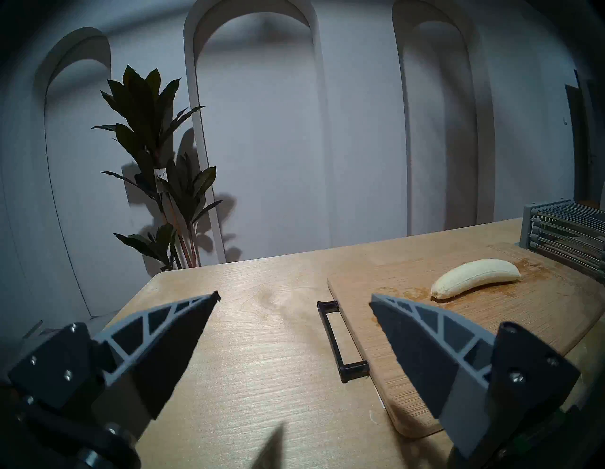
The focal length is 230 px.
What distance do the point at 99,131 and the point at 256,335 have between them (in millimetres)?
1883

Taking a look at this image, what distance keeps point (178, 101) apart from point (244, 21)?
0.73 m

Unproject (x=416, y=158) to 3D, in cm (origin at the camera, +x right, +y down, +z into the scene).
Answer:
(89.2, -55.4, 164.8)

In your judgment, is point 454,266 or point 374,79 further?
point 374,79

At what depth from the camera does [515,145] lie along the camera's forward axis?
149.8cm

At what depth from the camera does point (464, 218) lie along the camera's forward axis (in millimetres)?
1807

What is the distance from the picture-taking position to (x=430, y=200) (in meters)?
1.74

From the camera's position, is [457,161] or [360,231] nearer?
[360,231]

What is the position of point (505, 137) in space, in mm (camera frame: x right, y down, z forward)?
(1604, -733, 1471)

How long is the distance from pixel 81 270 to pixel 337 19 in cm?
256.3

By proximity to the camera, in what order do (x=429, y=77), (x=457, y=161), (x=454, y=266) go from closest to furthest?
(x=454, y=266)
(x=429, y=77)
(x=457, y=161)

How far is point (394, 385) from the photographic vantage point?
17.0 cm

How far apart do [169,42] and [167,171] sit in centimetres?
78.3

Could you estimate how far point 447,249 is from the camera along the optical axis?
1.487ft

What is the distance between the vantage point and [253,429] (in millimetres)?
162

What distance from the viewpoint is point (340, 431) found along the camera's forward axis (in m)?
0.15

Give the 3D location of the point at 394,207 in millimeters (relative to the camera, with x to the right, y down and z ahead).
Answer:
(661, -170, 1525)

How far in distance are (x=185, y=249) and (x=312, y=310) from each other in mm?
1219

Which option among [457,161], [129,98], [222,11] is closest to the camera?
[129,98]

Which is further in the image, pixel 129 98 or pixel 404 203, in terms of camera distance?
pixel 404 203

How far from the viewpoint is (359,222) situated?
153.0 cm

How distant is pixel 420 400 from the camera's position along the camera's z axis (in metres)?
0.15

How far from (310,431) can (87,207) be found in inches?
80.65
